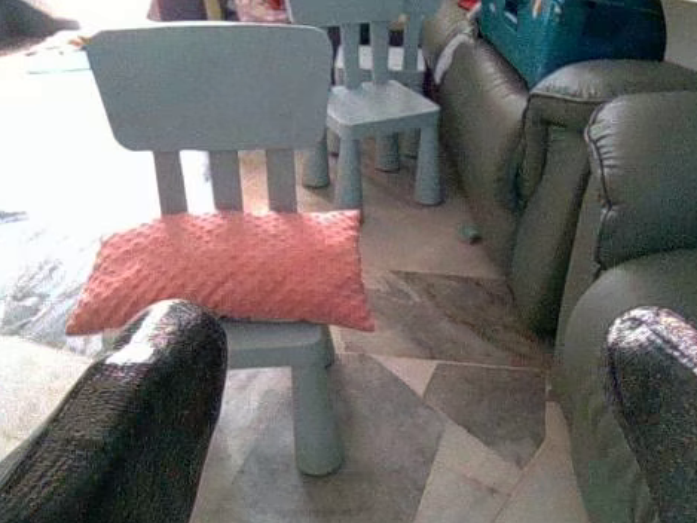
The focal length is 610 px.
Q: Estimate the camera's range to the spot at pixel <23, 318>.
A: 140.4cm
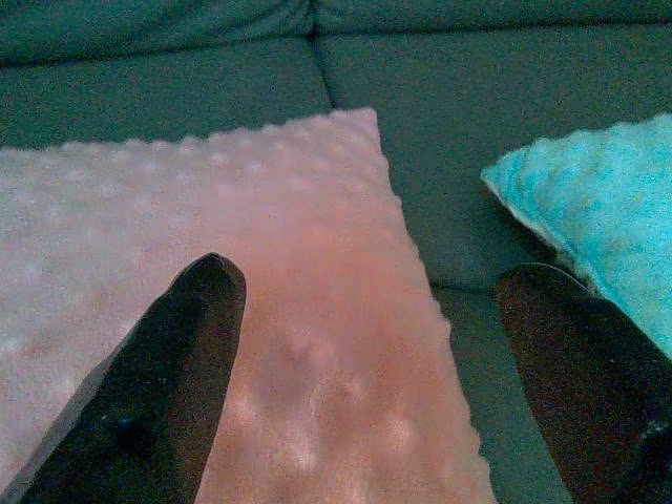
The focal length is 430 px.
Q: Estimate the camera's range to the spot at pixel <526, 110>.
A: 38.3cm
